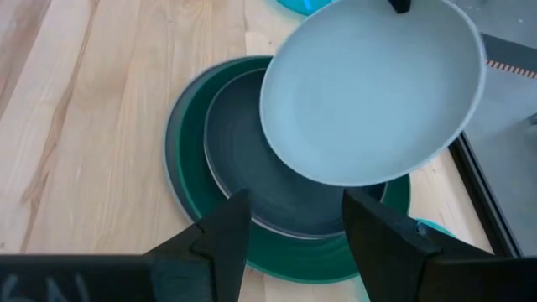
What planar nudge makes the fingers point straight at the green plate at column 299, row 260, in cm? Use signs: + is right and down.
1.3, 10.4
Could you estimate how far the green plate is from the camera, in cm?
22.2
